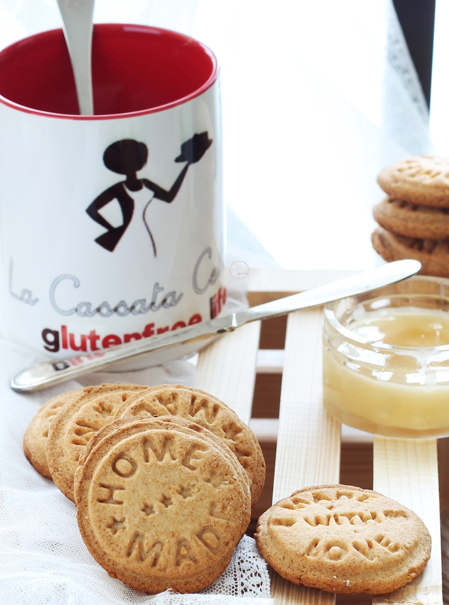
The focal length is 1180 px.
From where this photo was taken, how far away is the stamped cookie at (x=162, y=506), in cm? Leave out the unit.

41.6

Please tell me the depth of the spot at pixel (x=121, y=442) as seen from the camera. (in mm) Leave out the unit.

426

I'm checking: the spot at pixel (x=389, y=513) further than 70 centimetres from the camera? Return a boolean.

False

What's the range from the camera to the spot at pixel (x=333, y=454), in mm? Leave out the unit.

495

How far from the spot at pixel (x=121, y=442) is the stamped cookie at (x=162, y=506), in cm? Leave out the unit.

2.8

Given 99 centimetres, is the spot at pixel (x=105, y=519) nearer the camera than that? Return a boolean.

True

